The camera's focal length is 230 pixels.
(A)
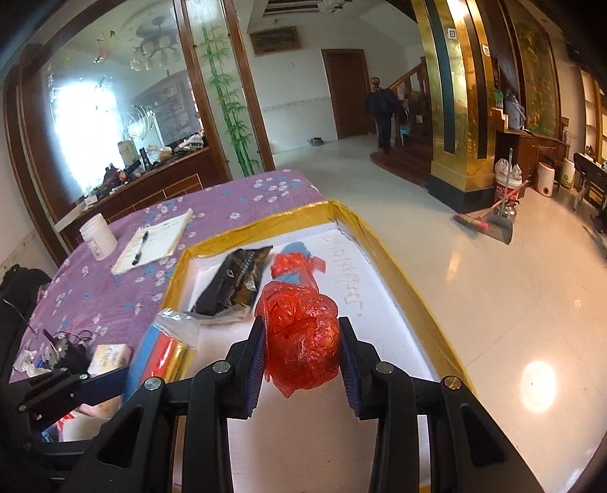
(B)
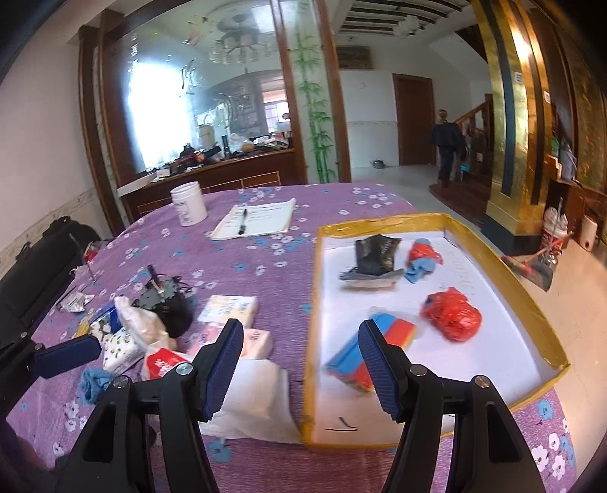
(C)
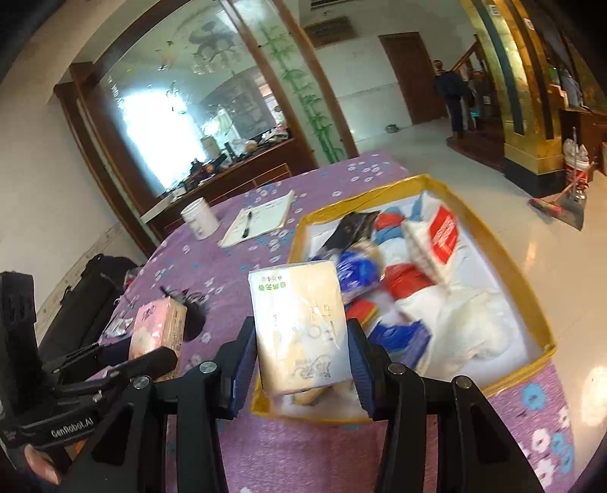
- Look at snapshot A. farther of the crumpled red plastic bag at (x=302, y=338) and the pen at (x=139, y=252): pen
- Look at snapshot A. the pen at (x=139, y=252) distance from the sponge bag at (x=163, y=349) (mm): 417
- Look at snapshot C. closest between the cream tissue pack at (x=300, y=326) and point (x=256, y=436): cream tissue pack at (x=300, y=326)
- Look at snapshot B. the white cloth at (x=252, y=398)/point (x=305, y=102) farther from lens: point (x=305, y=102)
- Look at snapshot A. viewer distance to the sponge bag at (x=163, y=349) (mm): 116
